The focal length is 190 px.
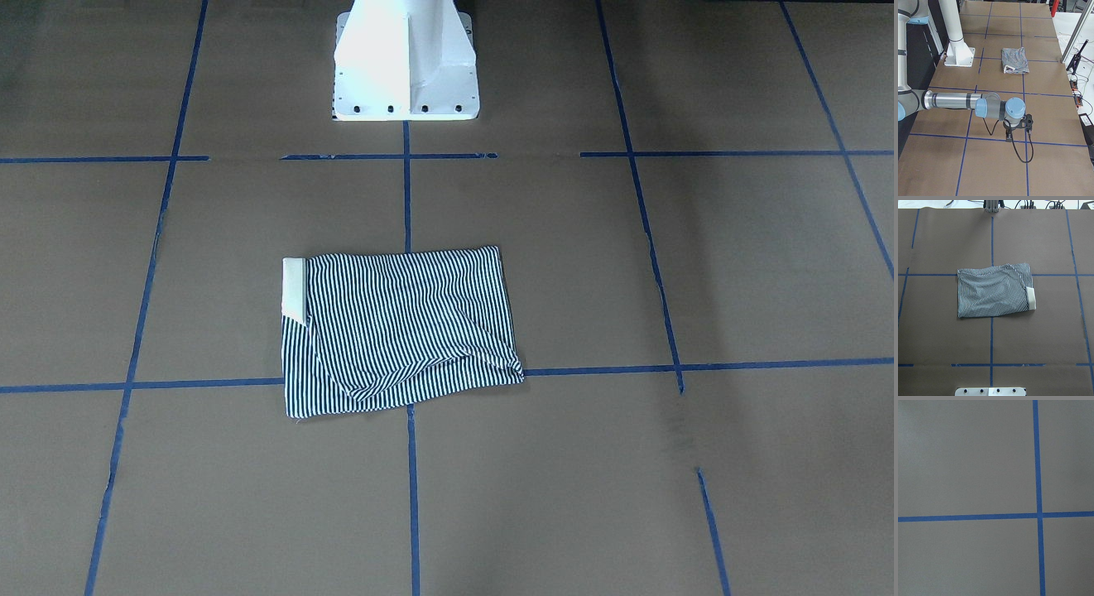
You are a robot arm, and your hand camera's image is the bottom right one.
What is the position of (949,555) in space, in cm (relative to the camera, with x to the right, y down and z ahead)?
(-9.2, 11.3, 38.0)

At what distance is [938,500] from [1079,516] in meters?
0.278

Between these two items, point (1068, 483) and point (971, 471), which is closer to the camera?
point (1068, 483)

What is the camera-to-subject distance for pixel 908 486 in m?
0.396

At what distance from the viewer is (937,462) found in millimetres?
391

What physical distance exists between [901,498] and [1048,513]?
0.296 metres

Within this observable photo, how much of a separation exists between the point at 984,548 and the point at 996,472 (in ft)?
0.493

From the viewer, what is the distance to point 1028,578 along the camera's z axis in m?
0.360

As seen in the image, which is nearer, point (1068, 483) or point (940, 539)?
point (1068, 483)

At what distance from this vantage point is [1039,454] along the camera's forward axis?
0.367m

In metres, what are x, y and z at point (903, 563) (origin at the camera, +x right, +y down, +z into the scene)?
(-0.185, 0.132, 0.391)

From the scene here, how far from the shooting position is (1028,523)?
1.194 ft

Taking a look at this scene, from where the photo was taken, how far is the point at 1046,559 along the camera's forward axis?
1.172 ft

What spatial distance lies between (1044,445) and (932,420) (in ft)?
0.761

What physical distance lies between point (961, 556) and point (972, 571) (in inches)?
1.41

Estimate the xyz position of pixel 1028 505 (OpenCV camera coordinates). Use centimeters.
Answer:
(6.3, 1.5, 36.5)

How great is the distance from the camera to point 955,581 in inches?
14.83

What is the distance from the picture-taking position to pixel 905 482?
39.7cm

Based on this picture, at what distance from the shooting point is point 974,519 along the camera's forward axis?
1.237 feet

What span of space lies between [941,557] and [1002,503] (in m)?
0.162
